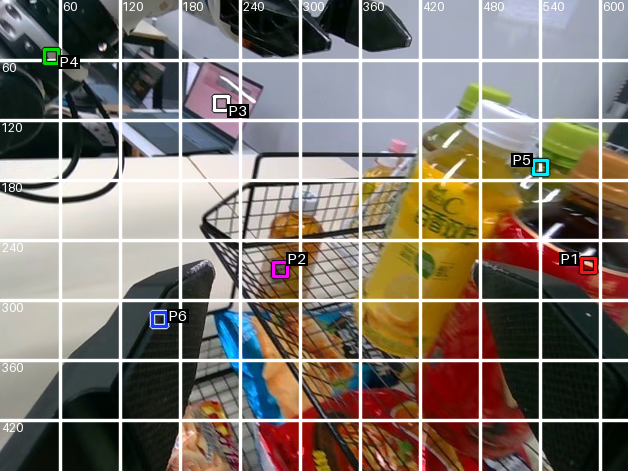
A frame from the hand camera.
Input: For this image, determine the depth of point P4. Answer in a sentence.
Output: The depth is 250 millimetres.
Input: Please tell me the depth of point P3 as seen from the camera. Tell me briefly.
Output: 1158 millimetres or so.
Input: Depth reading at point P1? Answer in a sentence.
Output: Point P1 sits about 153 millimetres away.
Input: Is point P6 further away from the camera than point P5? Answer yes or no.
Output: no
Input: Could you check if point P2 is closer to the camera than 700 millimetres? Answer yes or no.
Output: yes
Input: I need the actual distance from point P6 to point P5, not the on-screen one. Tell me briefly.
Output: ~211 millimetres
